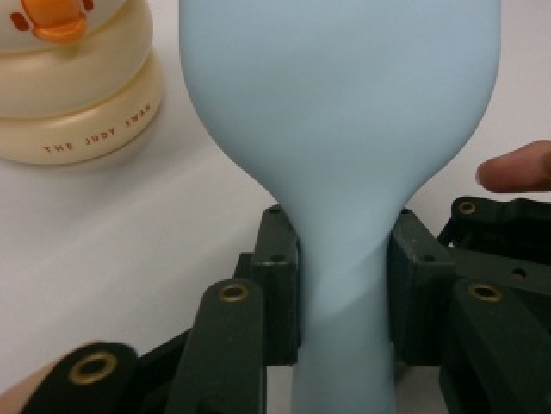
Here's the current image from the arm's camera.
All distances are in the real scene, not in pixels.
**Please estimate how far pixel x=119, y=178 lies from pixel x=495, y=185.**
About 183 millimetres.

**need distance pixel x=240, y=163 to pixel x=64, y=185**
Estimated: 144 millimetres.

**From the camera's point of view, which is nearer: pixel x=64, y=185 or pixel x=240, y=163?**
Pixel x=240, y=163 sits closer.

